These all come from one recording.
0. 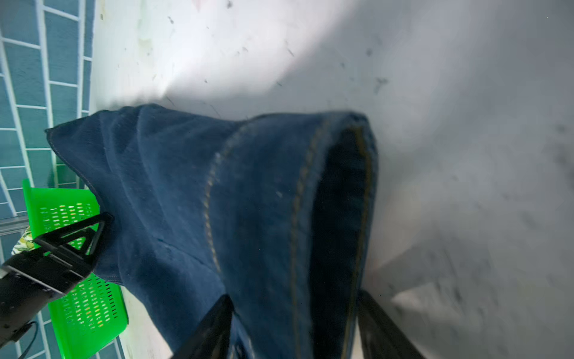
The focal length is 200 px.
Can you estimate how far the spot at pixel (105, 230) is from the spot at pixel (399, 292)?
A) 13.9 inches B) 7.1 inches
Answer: A) 13.9 inches
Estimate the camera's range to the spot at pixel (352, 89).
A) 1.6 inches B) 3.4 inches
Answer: B) 3.4 inches
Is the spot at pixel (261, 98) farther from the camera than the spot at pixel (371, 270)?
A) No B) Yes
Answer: B) Yes
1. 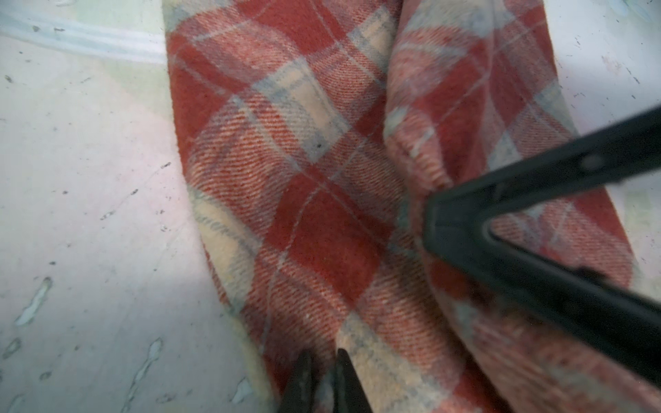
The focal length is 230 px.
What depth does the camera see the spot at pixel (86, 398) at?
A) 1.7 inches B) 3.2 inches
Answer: B) 3.2 inches
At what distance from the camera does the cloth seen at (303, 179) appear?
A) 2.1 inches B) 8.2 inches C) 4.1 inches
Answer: C) 4.1 inches
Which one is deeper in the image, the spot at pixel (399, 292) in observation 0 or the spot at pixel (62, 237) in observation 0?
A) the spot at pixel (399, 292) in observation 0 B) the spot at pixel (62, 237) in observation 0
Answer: B) the spot at pixel (62, 237) in observation 0
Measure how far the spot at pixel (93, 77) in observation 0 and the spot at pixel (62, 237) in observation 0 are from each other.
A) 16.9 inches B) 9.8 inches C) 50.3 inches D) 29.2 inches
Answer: B) 9.8 inches
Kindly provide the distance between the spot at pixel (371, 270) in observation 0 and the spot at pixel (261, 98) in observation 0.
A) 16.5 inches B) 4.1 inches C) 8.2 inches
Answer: B) 4.1 inches
